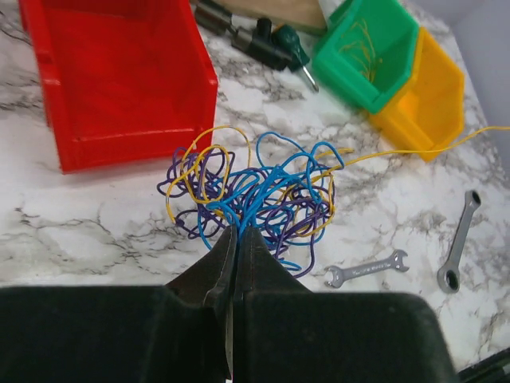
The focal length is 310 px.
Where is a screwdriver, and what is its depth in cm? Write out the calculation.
Location: (284, 36)
Endpoints: (279, 27), (316, 91)
Size in the image = sqrt((316 - 279)**2 + (91 - 27)**2) = 74 px
Actual size ~ 9.5 cm
Depth = focal length * actual size / size in the image = 310 * 9.5 / 74 = 39.8 cm
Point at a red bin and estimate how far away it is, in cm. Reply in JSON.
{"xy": [130, 83], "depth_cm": 29.6}
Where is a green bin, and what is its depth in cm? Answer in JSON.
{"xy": [363, 57], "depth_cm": 50.4}
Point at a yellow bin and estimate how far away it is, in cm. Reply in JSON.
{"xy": [422, 119], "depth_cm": 53.6}
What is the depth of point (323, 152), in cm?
40.6
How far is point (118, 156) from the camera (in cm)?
23.9
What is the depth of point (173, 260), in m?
0.269
